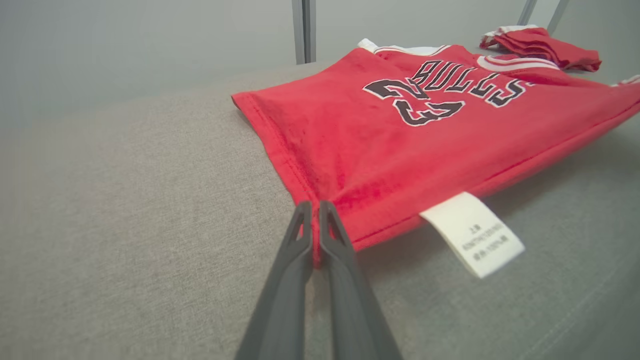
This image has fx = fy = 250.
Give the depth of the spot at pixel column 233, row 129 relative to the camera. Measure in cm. 25.1 cm
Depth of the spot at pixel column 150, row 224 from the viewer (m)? 0.172 m
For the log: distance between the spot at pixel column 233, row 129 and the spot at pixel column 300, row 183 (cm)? 11.1 cm
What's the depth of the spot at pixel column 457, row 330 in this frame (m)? 0.137 m
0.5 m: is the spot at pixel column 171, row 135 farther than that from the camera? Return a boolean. false
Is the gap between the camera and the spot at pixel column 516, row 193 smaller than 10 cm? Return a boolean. false
